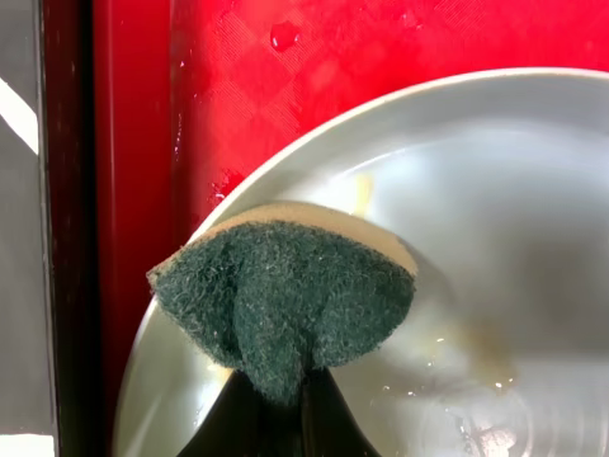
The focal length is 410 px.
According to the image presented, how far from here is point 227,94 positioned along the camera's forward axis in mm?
106

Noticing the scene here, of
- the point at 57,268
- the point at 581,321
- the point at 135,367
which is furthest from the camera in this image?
the point at 581,321

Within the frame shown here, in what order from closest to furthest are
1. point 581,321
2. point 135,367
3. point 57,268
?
point 57,268 < point 135,367 < point 581,321

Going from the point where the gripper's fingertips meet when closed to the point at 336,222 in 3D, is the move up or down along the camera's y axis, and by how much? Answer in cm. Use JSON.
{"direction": "up", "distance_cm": 3.5}

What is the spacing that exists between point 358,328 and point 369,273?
12 mm

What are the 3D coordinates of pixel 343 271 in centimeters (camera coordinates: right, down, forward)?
(0.8, 0.9, 8.5)

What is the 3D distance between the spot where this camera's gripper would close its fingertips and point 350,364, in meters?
0.027

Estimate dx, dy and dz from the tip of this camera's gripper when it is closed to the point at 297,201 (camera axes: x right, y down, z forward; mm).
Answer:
(4, -41, 11)

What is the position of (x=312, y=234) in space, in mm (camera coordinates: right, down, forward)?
(2, 1, 85)

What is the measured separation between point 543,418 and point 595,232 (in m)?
0.054

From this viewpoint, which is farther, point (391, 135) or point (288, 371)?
point (391, 135)

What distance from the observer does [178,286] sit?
82mm

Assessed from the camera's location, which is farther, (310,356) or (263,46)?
(263,46)

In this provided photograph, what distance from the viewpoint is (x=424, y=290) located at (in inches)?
4.48

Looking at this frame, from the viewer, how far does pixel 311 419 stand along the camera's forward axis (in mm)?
65

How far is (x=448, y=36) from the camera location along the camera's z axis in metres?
0.109

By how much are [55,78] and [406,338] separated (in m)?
0.102

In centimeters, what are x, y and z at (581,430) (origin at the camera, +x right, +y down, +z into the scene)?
(8.0, 5.8, 12.2)

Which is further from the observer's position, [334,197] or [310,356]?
[334,197]

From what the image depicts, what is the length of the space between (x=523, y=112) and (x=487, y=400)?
0.079 meters

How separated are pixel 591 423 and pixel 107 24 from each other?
16.5cm

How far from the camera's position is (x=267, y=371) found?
3.15 inches

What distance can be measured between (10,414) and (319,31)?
0.431 ft

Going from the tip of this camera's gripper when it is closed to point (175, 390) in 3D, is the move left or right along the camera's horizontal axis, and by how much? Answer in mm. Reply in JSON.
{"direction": "left", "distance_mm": 27}

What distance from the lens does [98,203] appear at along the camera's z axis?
9.1 centimetres

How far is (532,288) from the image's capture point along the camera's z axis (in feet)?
0.381

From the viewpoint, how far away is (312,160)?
0.336 feet
